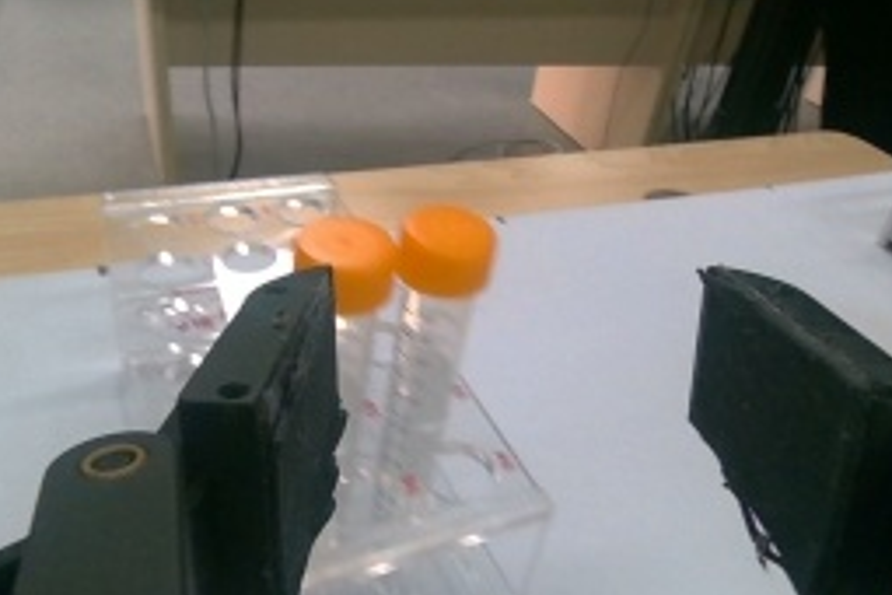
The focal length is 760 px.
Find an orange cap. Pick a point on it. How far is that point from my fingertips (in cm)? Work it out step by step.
Where the fingertips would meet: pixel (507, 328), depth ≈ 11.2 cm
Orange cap: pixel (449, 239), depth ≈ 15.8 cm
Ahead = object depth - fingertip depth = 15.8 - 11.2 = 4.6 cm
Right of the fingertips ≈ -0.8 cm
Down from the fingertips ≈ -1.8 cm
Total distance = sqrt(ahead^2 + right^2 + down^2) = sqrt(4.6^2 + (-0.8)^2 + (-1.8)^2) = 5.0 cm
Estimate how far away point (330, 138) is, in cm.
201.3
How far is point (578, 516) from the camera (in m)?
0.26
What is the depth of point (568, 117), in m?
2.19
